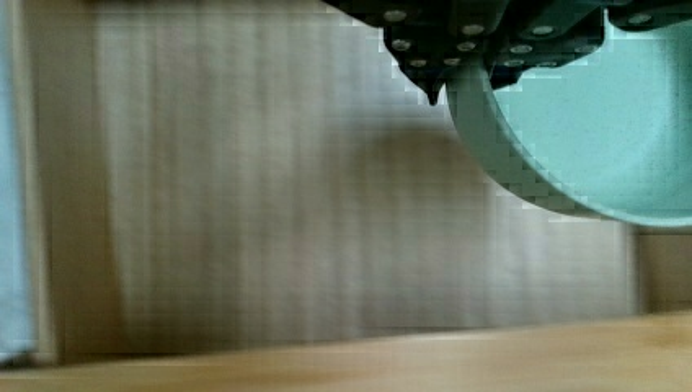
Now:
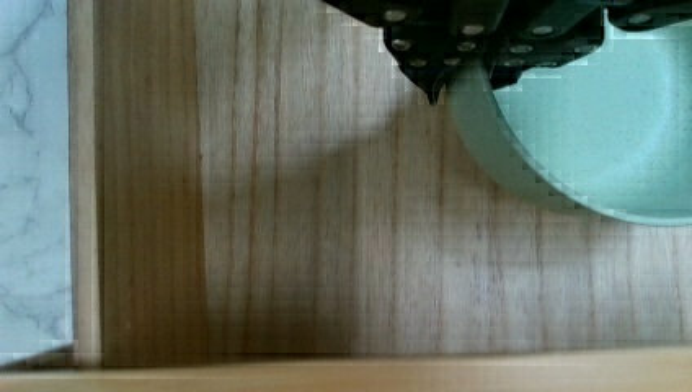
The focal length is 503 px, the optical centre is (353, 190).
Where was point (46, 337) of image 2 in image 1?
out of view
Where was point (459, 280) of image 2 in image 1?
[308, 285]
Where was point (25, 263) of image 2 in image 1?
out of view
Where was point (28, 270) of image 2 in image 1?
out of view
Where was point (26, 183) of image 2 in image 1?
out of view
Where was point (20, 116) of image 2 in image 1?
out of view
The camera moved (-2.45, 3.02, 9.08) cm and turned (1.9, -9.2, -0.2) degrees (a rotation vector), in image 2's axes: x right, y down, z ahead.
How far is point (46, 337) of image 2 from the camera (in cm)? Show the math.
In image 1: out of view, so can't triangulate
Depth ≈ 27.2 cm
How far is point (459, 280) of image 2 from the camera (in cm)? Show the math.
In image 1: (308, 285)
Lens distortion: small
Corrected for the turn = (308, 285) rotated by (-1.9, 9.2, 0.2) degrees = (389, 302)
Parallax in x = 389 − 459 = -70 px
Pixels from centre = 389 − 353 = 36 px
Depth = (focal length × move right − pixels from centre × move ahead) ÷ parallax = (503 × (-2.45) − 36 × 9.08) ÷ (-70) = (-1232.35 − 326.88) ÷ (-70) = -1559.23 ÷ (-70) = 22.3 cm
